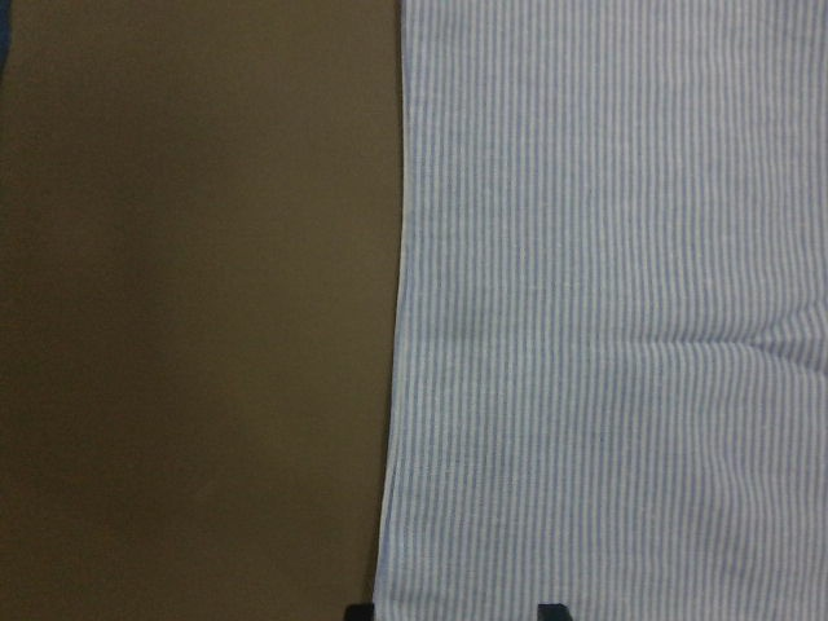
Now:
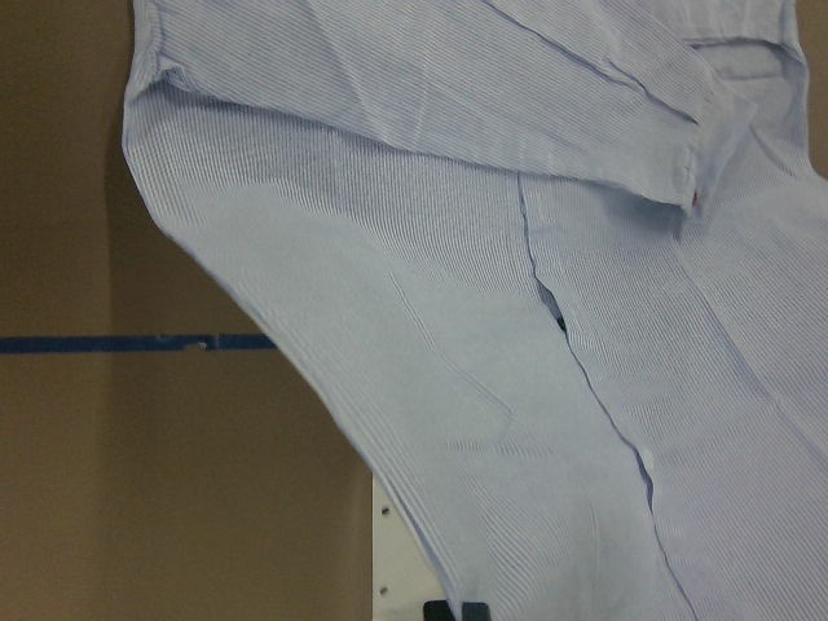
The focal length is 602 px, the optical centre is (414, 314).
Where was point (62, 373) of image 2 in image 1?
out of view
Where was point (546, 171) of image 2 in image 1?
out of view
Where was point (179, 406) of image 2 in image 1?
out of view
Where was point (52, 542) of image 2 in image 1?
out of view
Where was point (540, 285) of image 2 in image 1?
out of view
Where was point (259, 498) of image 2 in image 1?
out of view
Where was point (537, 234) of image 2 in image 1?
out of view
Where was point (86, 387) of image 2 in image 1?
out of view
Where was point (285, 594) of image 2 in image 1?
out of view
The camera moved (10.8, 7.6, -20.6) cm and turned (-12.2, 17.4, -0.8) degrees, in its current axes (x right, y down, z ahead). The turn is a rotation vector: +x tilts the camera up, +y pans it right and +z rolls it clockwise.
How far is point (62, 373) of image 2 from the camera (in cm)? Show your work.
In image 1: out of view, so can't triangulate
Estimated depth ~ 35.3 cm
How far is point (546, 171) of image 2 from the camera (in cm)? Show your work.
In image 1: out of view, so can't triangulate
Estimated depth ~ 41.2 cm
